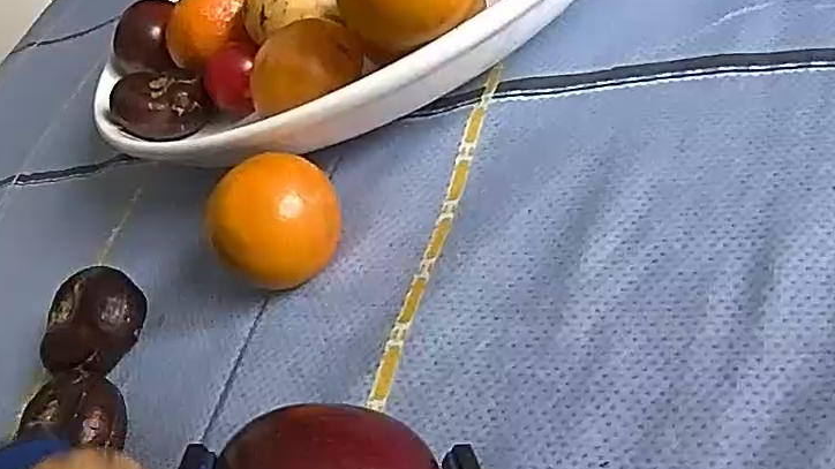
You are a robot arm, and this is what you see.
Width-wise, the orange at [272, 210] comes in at 3.7 centimeters.
